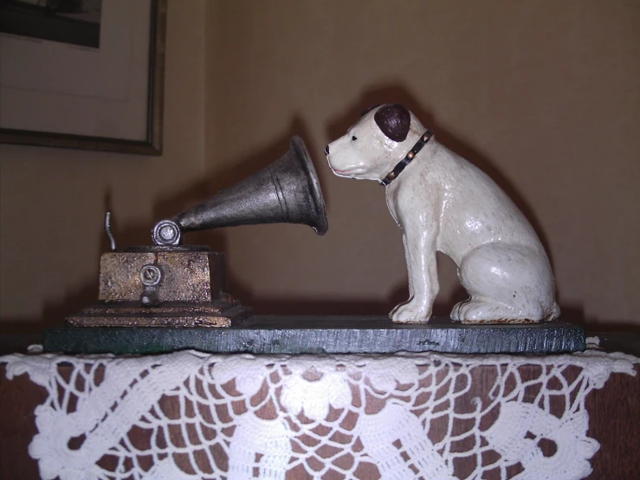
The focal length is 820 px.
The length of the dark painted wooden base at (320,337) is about 21.3 cm.
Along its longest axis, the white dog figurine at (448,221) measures 10.9 cm.
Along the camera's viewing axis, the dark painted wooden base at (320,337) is 32.5 cm out.
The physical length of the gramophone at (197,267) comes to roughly 12.2 cm.
